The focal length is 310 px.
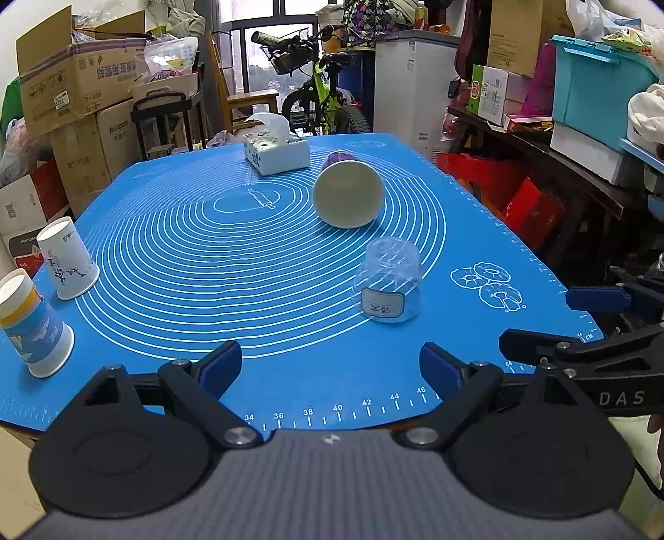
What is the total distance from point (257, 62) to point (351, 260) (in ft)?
10.300

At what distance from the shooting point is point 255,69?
258.6 cm

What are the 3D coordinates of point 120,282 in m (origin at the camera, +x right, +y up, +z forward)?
(-0.240, -0.013, 0.290)

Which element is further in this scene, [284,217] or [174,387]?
[284,217]

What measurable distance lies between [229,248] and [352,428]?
0.789 feet

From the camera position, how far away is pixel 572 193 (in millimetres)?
649

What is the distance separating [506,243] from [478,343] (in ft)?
0.583

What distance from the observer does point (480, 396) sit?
0.239 feet

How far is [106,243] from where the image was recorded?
0.357 meters

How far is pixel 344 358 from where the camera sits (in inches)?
8.81

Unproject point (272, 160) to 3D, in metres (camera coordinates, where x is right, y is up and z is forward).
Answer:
(-0.103, 0.184, 0.491)

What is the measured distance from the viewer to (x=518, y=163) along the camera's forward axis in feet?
3.260

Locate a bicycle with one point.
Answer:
(315,92)

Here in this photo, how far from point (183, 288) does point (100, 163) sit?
803mm

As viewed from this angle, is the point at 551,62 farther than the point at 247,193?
Yes

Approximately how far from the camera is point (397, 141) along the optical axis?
68.1cm

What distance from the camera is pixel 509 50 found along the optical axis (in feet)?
2.547

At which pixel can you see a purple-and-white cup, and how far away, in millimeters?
(348, 192), 340 millimeters

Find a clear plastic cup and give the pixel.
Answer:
[388, 285]

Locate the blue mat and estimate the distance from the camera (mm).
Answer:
[207, 249], 338 mm

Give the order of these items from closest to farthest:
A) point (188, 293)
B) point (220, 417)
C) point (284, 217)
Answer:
point (220, 417)
point (188, 293)
point (284, 217)

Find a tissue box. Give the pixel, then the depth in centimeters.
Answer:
[277, 152], 48.6 centimeters
